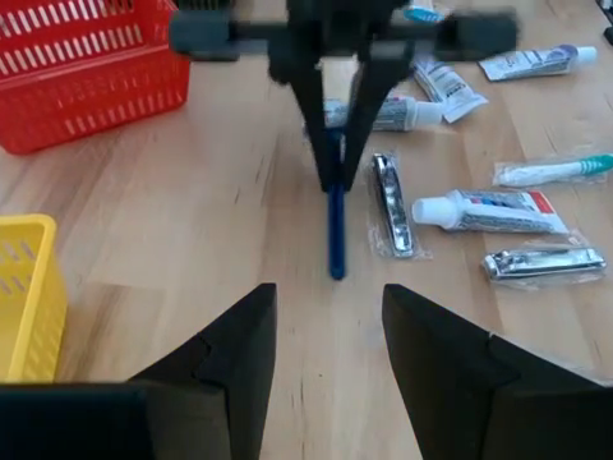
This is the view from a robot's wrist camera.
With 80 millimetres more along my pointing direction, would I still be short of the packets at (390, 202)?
yes
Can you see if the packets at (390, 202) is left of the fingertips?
no
